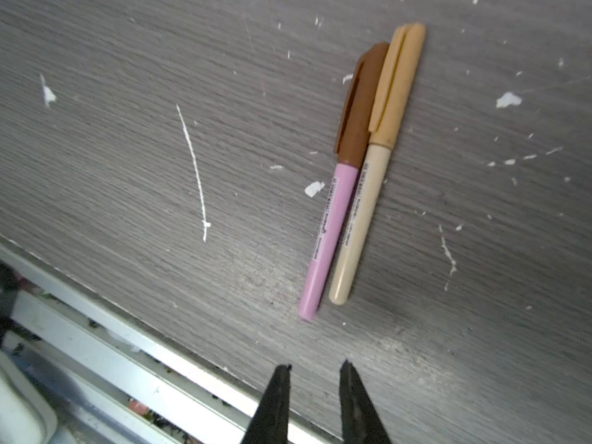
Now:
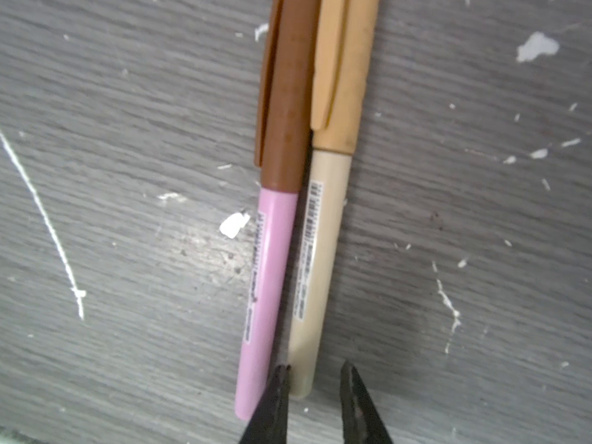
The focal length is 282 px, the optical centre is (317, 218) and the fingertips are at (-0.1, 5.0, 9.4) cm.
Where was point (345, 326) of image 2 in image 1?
[377, 264]
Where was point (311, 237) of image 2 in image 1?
[360, 194]
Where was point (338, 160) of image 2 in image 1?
[382, 151]
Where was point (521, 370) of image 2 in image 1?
[498, 309]
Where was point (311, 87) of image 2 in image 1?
[371, 109]
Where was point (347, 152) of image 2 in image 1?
[388, 146]
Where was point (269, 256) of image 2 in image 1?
[336, 202]
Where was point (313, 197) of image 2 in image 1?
[364, 170]
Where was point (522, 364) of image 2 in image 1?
[499, 305]
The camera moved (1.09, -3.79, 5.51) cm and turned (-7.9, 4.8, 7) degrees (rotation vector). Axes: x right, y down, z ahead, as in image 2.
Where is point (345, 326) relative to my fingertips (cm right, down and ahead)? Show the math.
Match in image 1: (377, 264)
Lens distortion: small
With the camera's turn undone = (377, 264) rotated by (7.9, -4.8, -7) degrees = (355, 218)
Disparity in y = 218 − 326 = -108 px
Pixels from centre = 218 − 218 = 0 px
Depth = (focal length × move down − pixels from centre × move ahead) / disparity = (282 × (-3.79) − 0 × 5.51) / (-108) = (-1068.78 − 0) / (-108) = -1068.78 / (-108) = 9.9 cm
Right of the camera ≈ 1.0 cm
Down from the camera ≈ 3.6 cm
Offset = (right, down, depth) − fingertips = (1.0, 3.6, 9.9) − (-0.1, 5.0, 9.4) = (1.1, -1.4, 0.5) cm
Would the fingertips close on that exact spot? maybe
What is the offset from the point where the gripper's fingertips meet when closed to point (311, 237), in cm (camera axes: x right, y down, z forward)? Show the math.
Match in image 1: (360, 194)
Lens distortion: small
With the camera's turn undone = (360, 194) rotated by (7.9, -4.8, -7) degrees = (331, 151)
Disparity in y = 151 − 237 = -86 px
Pixels from centre = 151 − 218 = -67 px
Depth = (focal length × move down − pixels from centre × move ahead) / disparity = (282 × (-3.79) − (-67) × 5.51) / (-86) = (-1068.78 − (-369.17)) / (-86) = -699.61 / (-86) = 8.1 cm
Right of the camera = (x − centre x) × depth / focal length = (311 − 317) × 8.1 / 282 = -0.2 cm
Down from the camera = (y − centre y) × depth / focal length = (237 − 218) × 8.1 / 282 = 0.5 cm
Offset = (right, down, depth) − fingertips = (-0.2, 0.5, 8.1) − (-0.1, 5.0, 9.4) = (-0.1, -4.5, -1.3) cm
Would the fingertips close on that exact spot? no
